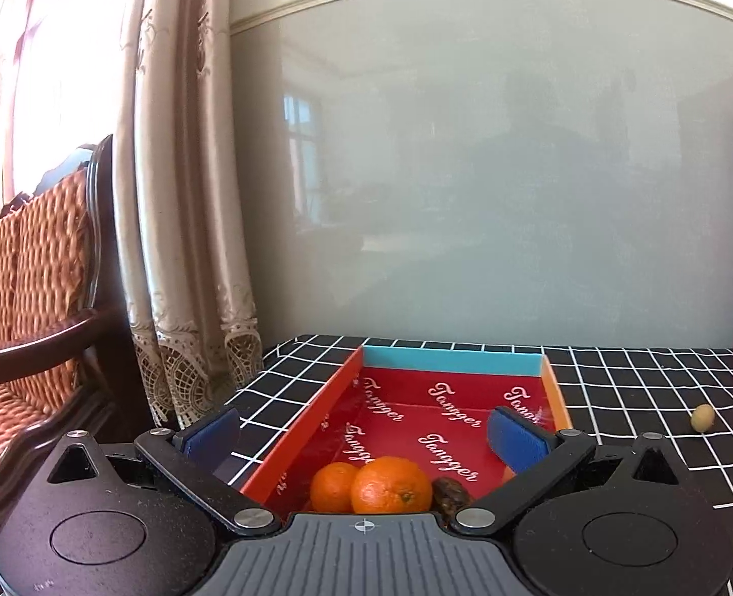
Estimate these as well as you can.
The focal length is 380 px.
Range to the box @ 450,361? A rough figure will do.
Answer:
The estimated depth of the box @ 450,361 from the camera is 32 centimetres.
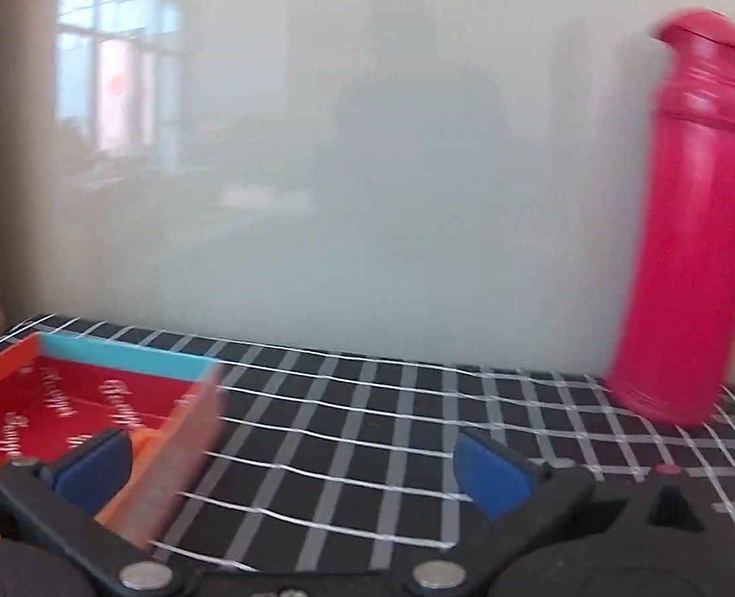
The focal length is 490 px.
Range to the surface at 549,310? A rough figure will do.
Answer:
The estimated depth of the surface at 549,310 from the camera is 51 centimetres.
